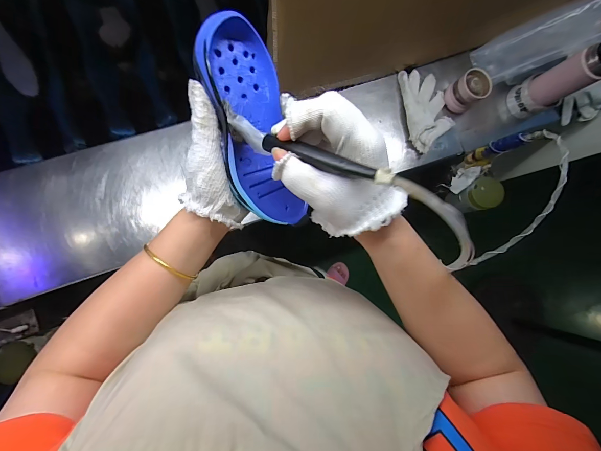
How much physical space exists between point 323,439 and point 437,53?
77.0cm

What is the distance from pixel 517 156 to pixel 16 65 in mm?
1404

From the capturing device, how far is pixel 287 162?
22.0 centimetres

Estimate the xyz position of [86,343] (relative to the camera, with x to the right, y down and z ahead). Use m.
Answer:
(-0.184, 0.102, 0.252)

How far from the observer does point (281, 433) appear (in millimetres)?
165

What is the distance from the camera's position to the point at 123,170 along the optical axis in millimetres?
574

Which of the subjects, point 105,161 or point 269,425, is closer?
point 269,425

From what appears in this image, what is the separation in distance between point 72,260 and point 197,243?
1.385 feet

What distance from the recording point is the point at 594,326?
1712 millimetres

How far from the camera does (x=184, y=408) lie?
0.170m

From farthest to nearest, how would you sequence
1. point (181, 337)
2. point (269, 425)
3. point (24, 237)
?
point (24, 237) → point (181, 337) → point (269, 425)

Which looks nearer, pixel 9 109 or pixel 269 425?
pixel 269 425

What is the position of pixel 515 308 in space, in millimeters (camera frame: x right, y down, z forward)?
(955, 366, 1297)

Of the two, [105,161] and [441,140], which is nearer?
[105,161]

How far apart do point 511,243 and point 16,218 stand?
877 mm

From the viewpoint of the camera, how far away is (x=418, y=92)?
25.56 inches

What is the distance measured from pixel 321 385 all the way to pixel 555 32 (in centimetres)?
76.7

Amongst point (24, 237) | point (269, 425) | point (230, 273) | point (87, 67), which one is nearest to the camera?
point (269, 425)

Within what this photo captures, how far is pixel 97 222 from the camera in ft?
1.848

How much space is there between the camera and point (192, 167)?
27.2 cm

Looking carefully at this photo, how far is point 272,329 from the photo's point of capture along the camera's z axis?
240 millimetres

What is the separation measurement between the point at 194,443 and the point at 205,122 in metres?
0.236

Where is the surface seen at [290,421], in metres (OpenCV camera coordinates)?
(-0.006, 0.115, 0.173)
